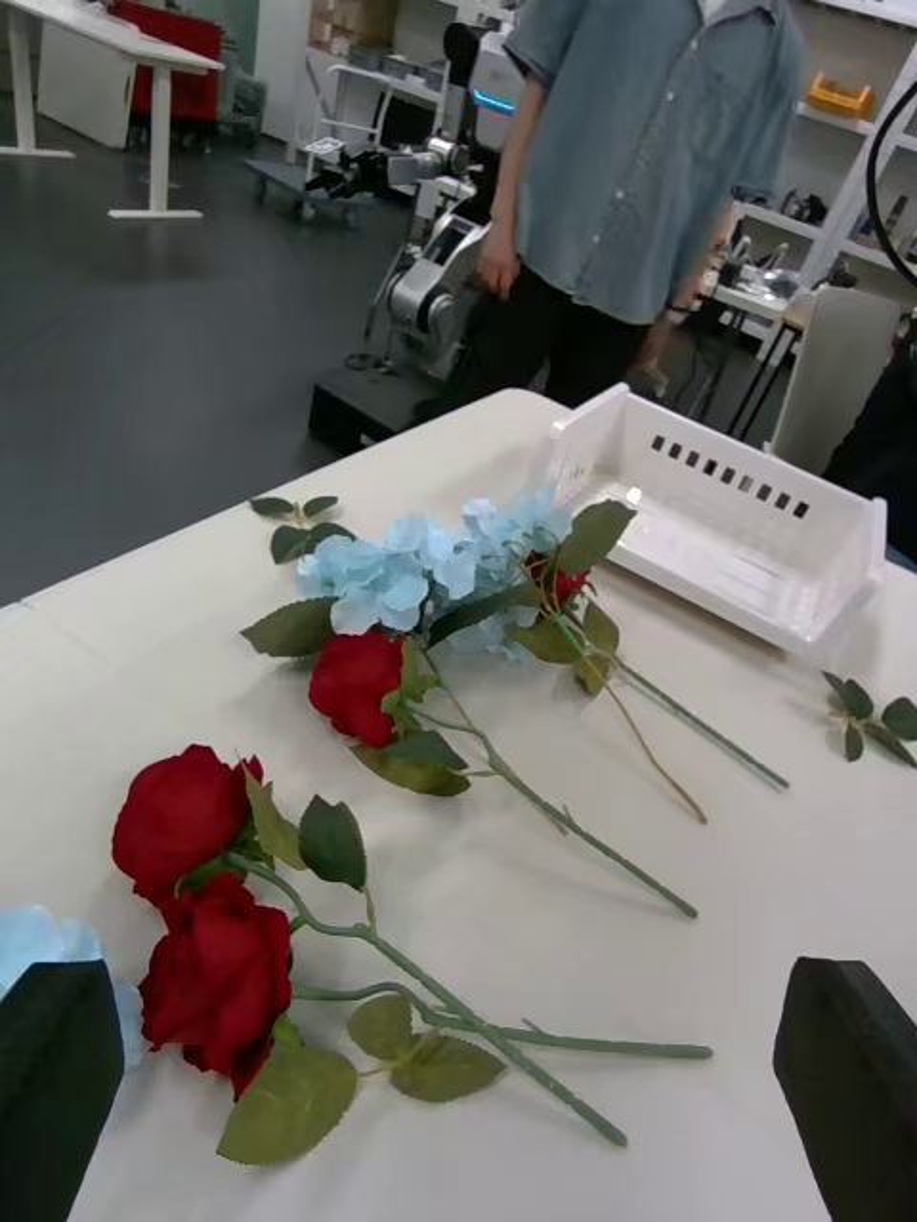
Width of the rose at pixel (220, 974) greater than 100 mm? No
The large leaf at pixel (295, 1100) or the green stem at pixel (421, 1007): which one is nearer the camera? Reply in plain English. Should be the large leaf.
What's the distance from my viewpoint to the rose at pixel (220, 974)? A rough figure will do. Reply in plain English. The camera is 327 mm from the rose at pixel (220, 974).
